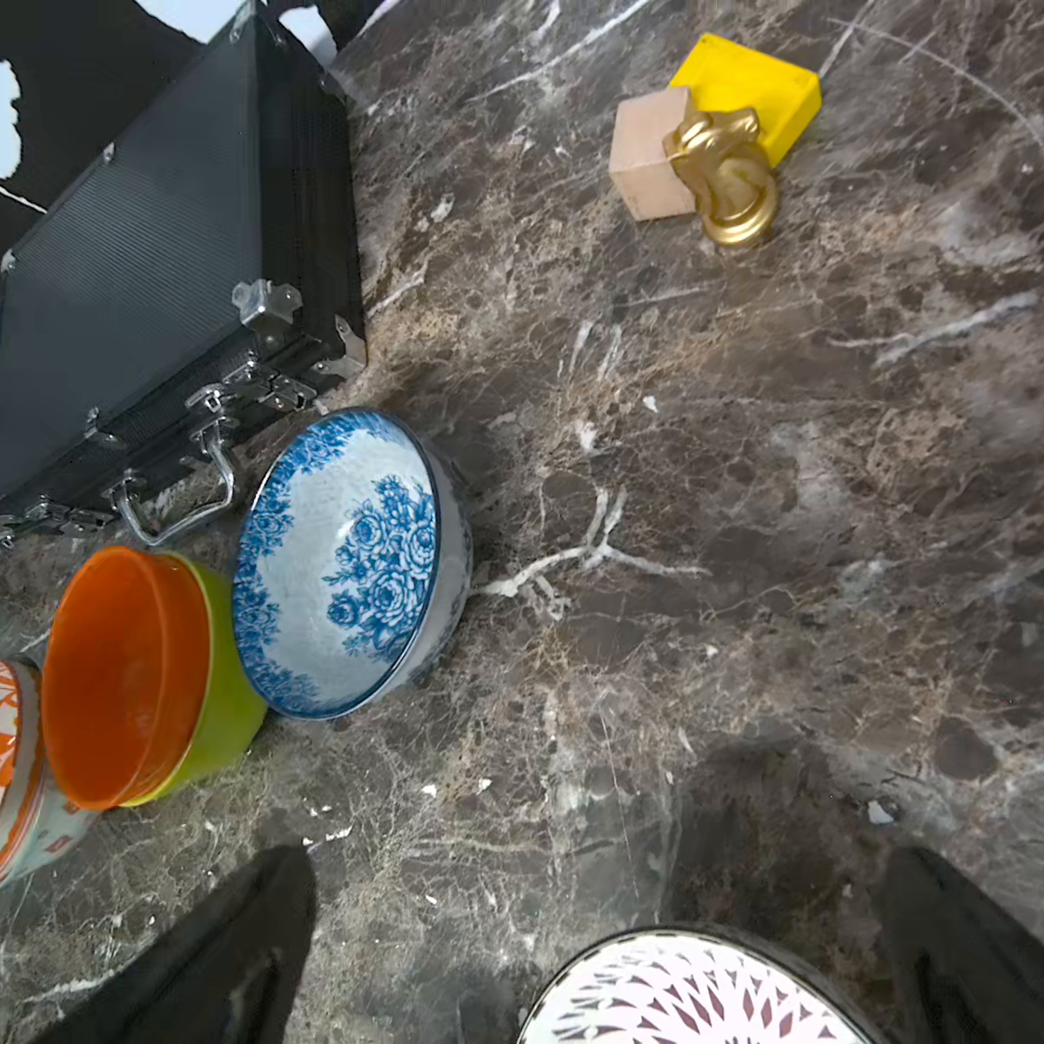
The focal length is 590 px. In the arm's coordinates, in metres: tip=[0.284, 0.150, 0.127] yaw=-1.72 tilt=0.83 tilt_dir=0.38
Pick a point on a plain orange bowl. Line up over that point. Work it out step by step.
Plain orange bowl: pixel (123, 679)
Where the gripper would land: (762, 776)
Offset right in the picture ≈ -0.308 m
Offset up in the picture ≈ 0.028 m
Picture right, in the arm's axes = (cos(yaw), sin(yaw)) = (cos(-1.72), sin(-1.72)) = (-0.149, -0.989)
Picture up, in the arm's axes = (-sin(yaw), cos(yaw)) = (0.989, -0.149)
Move = offset right * picture right + offset up * picture up = -0.308 * (-0.149, -0.989) + 0.028 * (0.989, -0.149) = (0.074, 0.300) m
Goal = tip + move = (0.284, 0.150) + (0.074, 0.300) = (0.358, 0.450) m
Distance to move = sqrt(0.074^2 + 0.300^2) = 0.309 m
Lined up already (within 0.02 m)? 0.309 >= 0.02, so no
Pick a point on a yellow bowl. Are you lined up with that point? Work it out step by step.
Yellow bowl: pixel (226, 714)
Where the gripper would land: (762, 776)
Offset right in the picture ≈ -0.231 m
Offset up in the picture ≈ 0.014 m
Picture right, in the arm's axes = (cos(yaw), sin(yaw)) = (cos(-1.72), sin(-1.72)) = (-0.149, -0.989)
Picture up, in the arm's axes = (-sin(yaw), cos(yaw)) = (0.989, -0.149)
Move = offset right * picture right + offset up * picture up = -0.231 * (-0.149, -0.989) + 0.014 * (0.989, -0.149) = (0.048, 0.226) m
Goal = tip + move = (0.284, 0.150) + (0.048, 0.226) = (0.332, 0.376) m
Distance to move = sqrt(0.048^2 + 0.226^2) = 0.231 m
Lined up (within 0.02 m)? 0.231 >= 0.02, so no
